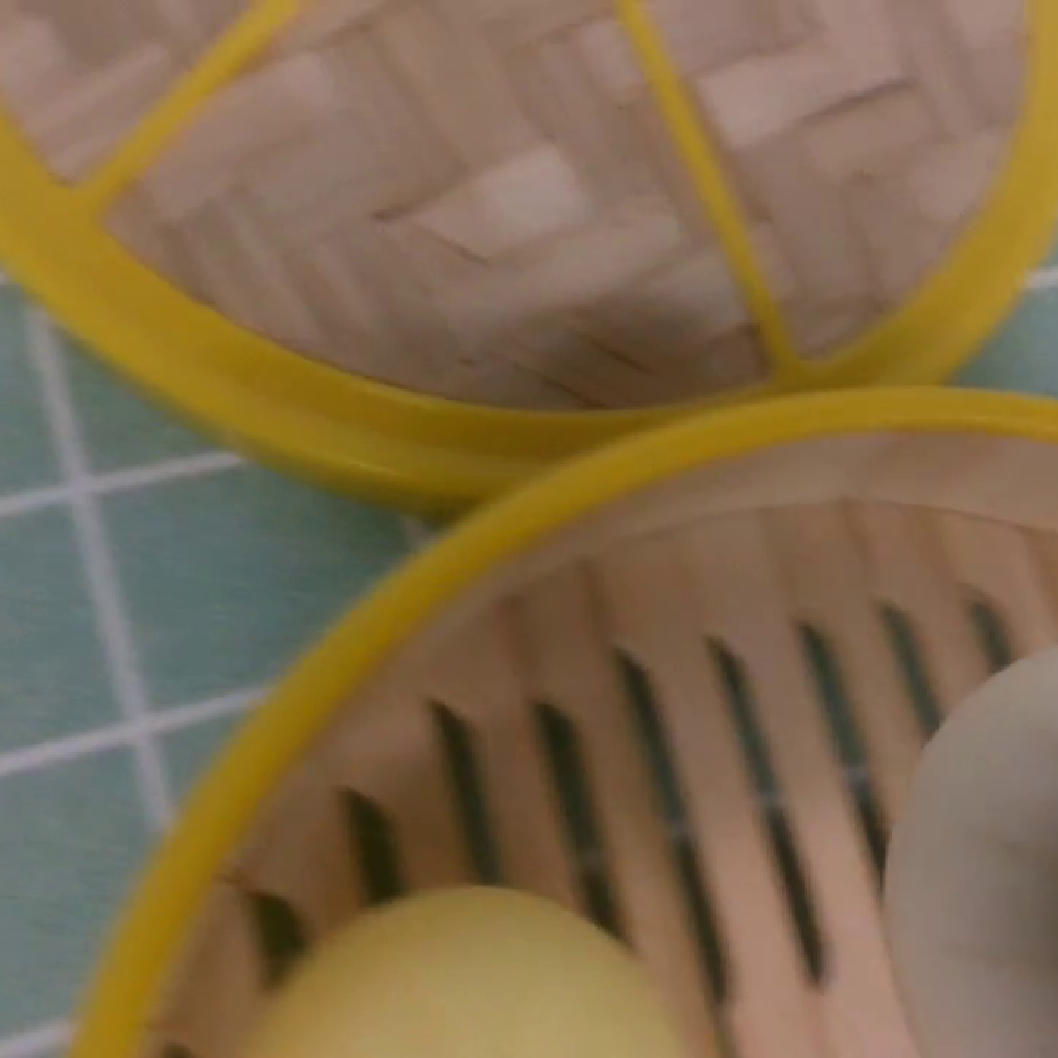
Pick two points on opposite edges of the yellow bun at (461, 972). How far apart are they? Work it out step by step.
True span ≈ 4.0 cm
Opposite edges: (296, 972), (644, 972)
Span in pixels = 644 - 296 = 348 px
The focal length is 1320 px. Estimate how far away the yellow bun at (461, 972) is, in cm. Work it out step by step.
Distance from the camera = focal length × true span / span in pixels = 1320 × 4.0 / 348 = 15.2 cm
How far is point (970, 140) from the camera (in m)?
0.251
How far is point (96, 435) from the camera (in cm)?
21.9
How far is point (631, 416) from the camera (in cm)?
21.7
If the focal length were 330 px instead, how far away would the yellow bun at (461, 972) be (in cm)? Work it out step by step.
Distance from the camera = focal length × true span / span in pixels = 330 × 4.0 / 348 = 3.8 cm
